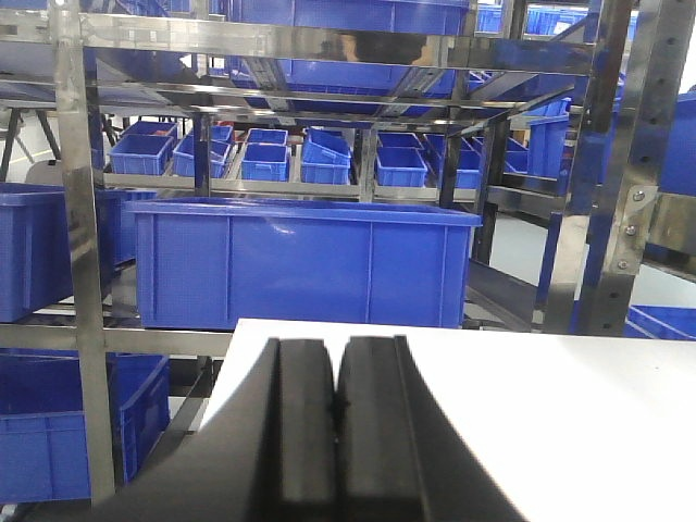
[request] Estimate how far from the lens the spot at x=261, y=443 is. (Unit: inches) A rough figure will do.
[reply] 3 in
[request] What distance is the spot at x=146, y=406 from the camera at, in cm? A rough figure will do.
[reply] 106 cm
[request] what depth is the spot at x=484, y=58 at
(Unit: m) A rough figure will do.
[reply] 0.65 m
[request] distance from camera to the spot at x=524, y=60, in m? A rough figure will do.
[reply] 0.65 m
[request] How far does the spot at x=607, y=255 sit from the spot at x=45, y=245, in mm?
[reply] 788 mm
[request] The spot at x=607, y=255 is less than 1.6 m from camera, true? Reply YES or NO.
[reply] YES
